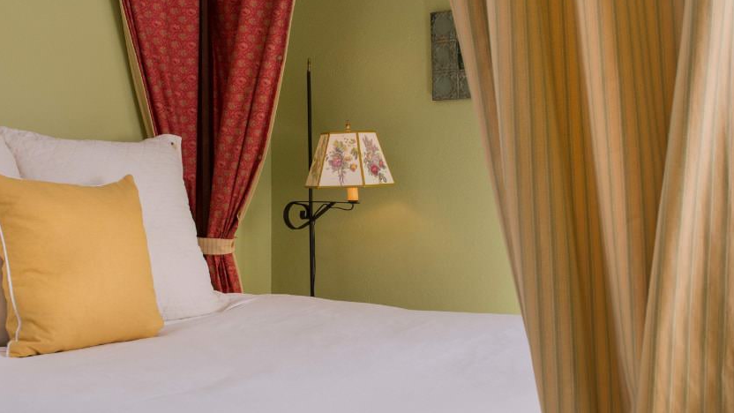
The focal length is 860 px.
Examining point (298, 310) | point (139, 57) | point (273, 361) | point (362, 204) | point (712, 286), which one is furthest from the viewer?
point (362, 204)

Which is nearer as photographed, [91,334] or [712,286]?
[712,286]

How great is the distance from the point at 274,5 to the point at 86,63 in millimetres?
784

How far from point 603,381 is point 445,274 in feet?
9.59

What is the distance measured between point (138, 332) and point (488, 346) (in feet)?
3.01

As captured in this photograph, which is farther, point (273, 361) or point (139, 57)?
point (139, 57)

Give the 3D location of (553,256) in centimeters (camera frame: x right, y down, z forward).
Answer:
(16, 4, 76)

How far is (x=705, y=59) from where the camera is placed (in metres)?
0.69

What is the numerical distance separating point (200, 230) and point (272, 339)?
135cm

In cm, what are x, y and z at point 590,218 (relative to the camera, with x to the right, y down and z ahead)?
(19, 1, 77)

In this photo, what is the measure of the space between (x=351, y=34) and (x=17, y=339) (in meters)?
2.25

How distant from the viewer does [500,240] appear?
3.51 m

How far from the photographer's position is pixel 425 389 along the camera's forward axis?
168 cm

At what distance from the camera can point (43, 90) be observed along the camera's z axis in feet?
9.83

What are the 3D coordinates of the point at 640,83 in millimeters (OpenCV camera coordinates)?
(232, -105, 752)

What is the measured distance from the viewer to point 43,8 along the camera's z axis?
3.00 metres

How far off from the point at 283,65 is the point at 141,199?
1075 millimetres

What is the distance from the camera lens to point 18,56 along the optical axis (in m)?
2.91

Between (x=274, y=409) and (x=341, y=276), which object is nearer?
(x=274, y=409)

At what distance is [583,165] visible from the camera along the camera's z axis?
0.77m

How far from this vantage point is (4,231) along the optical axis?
2088 mm

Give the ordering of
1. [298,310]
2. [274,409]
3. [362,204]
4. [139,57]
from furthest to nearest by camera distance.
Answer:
[362,204] > [139,57] > [298,310] > [274,409]

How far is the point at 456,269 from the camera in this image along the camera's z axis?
3659mm
